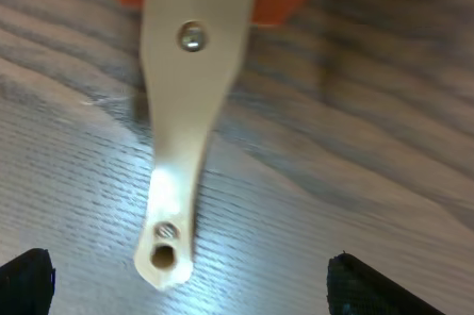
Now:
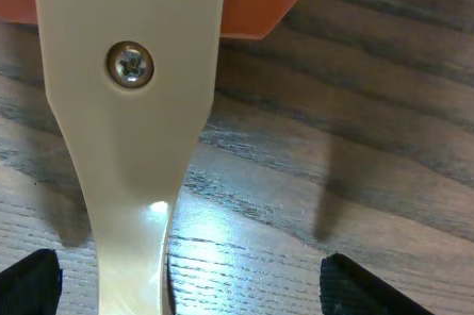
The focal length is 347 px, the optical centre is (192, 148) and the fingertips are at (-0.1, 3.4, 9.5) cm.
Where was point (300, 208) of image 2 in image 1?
[295, 155]
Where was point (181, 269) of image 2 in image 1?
[205, 197]
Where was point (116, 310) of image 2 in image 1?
[158, 216]
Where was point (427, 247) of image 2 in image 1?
[387, 196]
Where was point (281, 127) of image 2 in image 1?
[285, 94]
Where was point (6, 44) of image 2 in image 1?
[113, 24]
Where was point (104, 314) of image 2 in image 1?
[150, 217]
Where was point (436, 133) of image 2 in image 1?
[391, 105]
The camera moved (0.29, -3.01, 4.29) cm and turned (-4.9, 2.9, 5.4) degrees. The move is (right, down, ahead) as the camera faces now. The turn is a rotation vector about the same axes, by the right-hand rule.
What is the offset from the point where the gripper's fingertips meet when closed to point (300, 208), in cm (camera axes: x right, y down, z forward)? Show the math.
Match in image 1: (295, 155)
Lens distortion: small
Without the rotation = (295, 155) rotated by (4.9, -2.9, -5.4) degrees = (275, 117)
Disparity in y = 117 - 208 = -91 px
Pixels from centre = 117 - 148 = -31 px
Depth = (focal length × move down - pixels from centre × move ahead) / disparity = (347 × (-3.01) - (-31) × 4.29) / (-91) = (-1044.47 - (-132.99)) / (-91) = -911.48 / (-91) = 10.0 cm
Right of the camera = (x - centre x) × depth / focal length = (300 - 192) × 10.0 / 347 = 3.1 cm
Down from the camera = (y - centre y) × depth / focal length = (208 - 148) × 10.0 / 347 = 1.7 cm
From the fingertips = (right, down, depth) - fingertips = (3.1, 1.7, 10.0) - (-0.1, 3.4, 9.5) = (3.2, -1.7, 0.5) cm
Between the fingers? maybe
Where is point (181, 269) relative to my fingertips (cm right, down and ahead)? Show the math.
Match in image 1: (205, 197)
Lens distortion: small
Without the rotation = (205, 197) rotated by (4.9, -2.9, -5.4) degrees = (191, 166)
Disparity in y = 166 - 269 = -103 px
Pixels from centre = 166 - 148 = 18 px
Depth = (focal length × move down - pixels from centre × move ahead) / disparity = (347 × (-3.01) - 18 × 4.29) / (-103) = (-1044.47 - 77.22) / (-103) = -1121.69 / (-103) = 10.9 cm
Right of the camera = (x - centre x) × depth / focal length = (181 - 192) × 10.9 / 347 = -0.3 cm
Down from the camera = (y - centre y) × depth / focal length = (269 - 148) × 10.9 / 347 = 3.8 cm
From the fingertips = (right, down, depth) - fingertips = (-0.3, 3.8, 10.9) - (-0.1, 3.4, 9.5) = (-0.2, 0.4, 1.4) cm
Between the fingers? maybe
